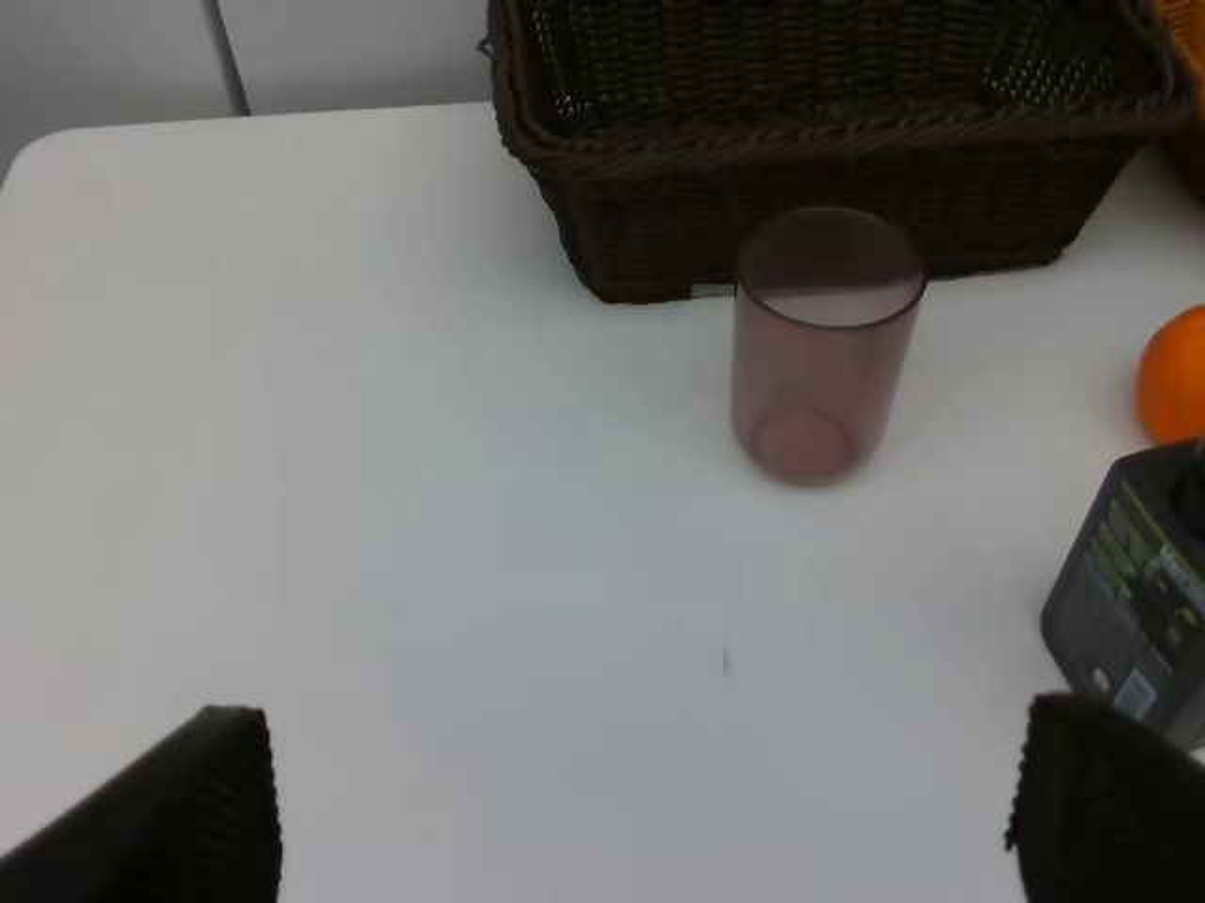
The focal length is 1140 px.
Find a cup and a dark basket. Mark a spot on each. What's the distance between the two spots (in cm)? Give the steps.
Cup: pixel (825, 348), depth: about 40.8 cm
Dark basket: pixel (829, 134), depth: about 47.1 cm
Difference in the image plane: about 9.4 cm
Depth difference = 47.1 - 40.8 = 6.3 cm
Distance = sqrt(difference in the image plane^2 + depth difference^2) = sqrt(9.4^2 + 6.3^2) = 11.3 cm
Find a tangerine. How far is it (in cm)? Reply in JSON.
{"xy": [1175, 371], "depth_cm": 47.2}
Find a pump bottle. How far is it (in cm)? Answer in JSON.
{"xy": [1138, 614], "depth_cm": 36.4}
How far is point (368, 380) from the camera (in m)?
0.530
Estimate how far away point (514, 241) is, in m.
0.593
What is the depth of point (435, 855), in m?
0.383
